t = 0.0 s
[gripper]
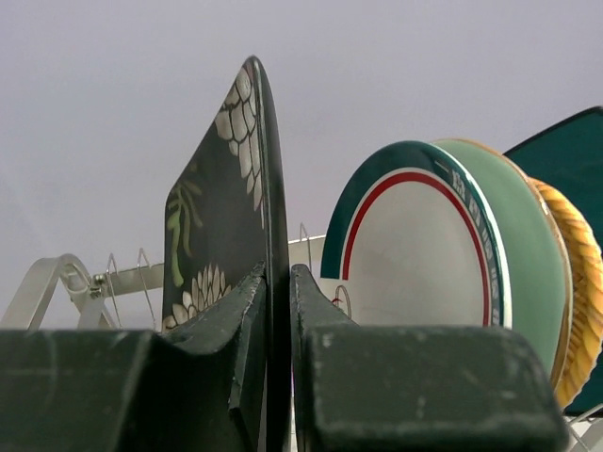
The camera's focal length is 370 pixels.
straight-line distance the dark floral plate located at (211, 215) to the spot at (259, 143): 6.2 centimeters
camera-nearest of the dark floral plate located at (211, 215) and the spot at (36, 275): The dark floral plate located at (211, 215)
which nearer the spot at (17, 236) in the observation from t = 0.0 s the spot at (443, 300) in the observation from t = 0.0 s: The spot at (443, 300) in the observation from t = 0.0 s
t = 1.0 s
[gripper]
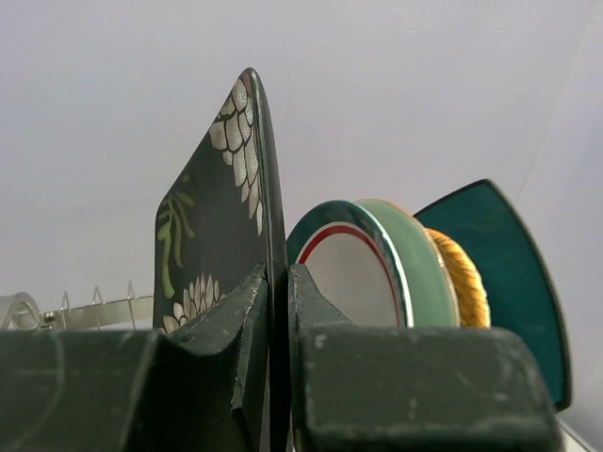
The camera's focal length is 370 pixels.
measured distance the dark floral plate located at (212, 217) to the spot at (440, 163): 47.3 centimeters
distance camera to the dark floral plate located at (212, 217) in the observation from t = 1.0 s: 20.6 centimeters
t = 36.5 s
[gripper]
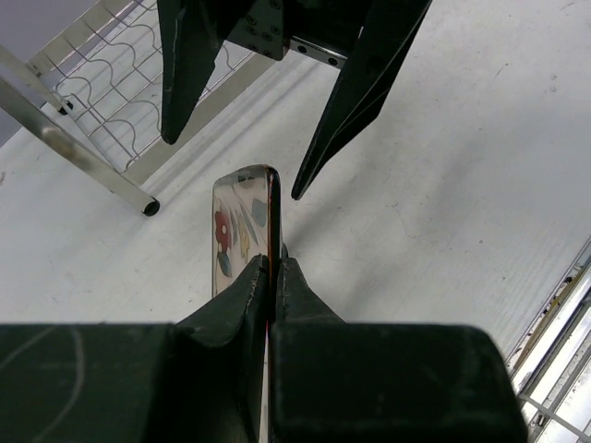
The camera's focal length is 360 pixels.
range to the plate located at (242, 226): 17.5 centimeters
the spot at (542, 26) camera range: 40.8 centimeters
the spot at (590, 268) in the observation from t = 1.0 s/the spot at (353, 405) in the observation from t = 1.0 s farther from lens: The spot at (590, 268) in the observation from t = 1.0 s
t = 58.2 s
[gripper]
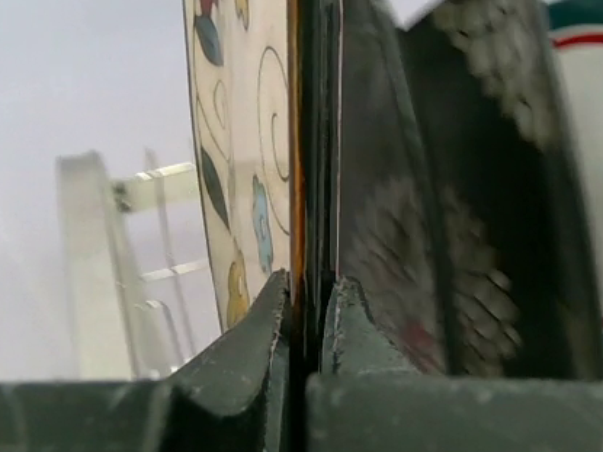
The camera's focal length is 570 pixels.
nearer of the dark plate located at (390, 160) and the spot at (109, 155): The dark plate located at (390, 160)
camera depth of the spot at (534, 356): 23.8 centimeters
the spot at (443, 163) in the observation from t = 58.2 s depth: 28.6 centimeters
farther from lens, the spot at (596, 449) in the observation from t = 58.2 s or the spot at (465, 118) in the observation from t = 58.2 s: The spot at (465, 118) in the observation from t = 58.2 s
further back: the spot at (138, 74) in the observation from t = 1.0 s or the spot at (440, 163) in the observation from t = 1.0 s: The spot at (440, 163) in the observation from t = 1.0 s
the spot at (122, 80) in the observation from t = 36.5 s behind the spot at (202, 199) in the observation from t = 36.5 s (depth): 10.9 centimeters
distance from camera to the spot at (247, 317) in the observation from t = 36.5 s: 8.5 centimeters
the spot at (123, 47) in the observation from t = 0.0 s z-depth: 32.2 centimeters
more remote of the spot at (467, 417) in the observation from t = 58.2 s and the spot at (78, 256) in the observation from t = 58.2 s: The spot at (78, 256) in the observation from t = 58.2 s
